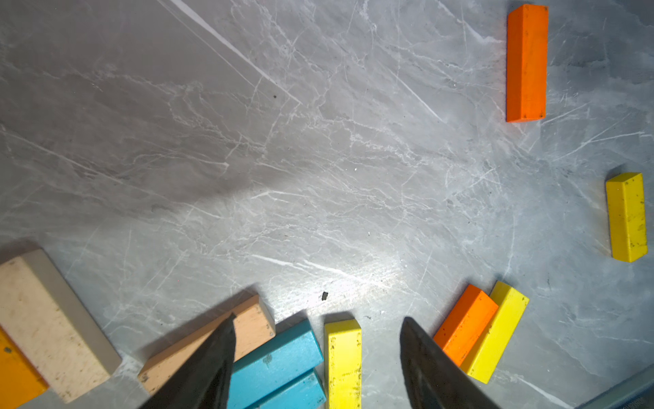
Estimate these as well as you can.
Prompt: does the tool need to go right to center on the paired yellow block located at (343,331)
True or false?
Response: true

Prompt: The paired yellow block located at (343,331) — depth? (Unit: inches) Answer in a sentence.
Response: The distance from the camera to the paired yellow block located at (343,331) is 7.3 in.

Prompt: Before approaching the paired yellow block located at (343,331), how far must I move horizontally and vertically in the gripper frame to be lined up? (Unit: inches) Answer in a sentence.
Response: The alignment correction needed for the paired yellow block located at (343,331) in the tool frame is 0.8 in right and 3.3 in down.

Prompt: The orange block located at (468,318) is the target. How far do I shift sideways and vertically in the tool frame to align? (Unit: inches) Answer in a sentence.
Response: The in-plane displacement from the gripper axis to the orange block located at (468,318) amounts to 5.5 in right and 3.9 in down.

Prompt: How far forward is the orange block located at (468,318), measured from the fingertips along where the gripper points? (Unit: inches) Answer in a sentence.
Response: Ignoring sideways offset, the orange block located at (468,318) is ahead of the fingertips along the gripper's axis by 3.2 in.

